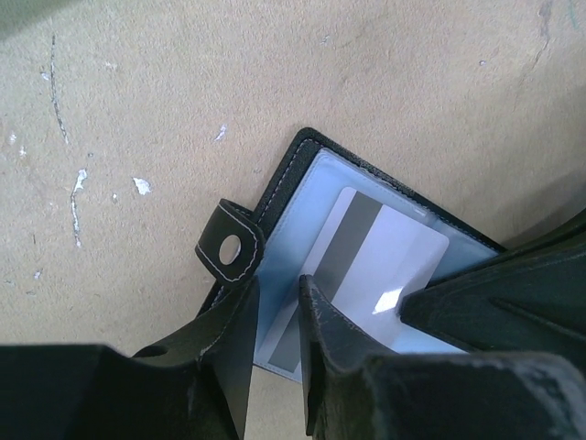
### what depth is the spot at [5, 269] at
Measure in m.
0.134

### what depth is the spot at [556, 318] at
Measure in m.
0.130

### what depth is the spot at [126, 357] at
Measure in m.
0.038

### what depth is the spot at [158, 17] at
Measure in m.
0.126

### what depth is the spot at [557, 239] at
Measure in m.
0.141

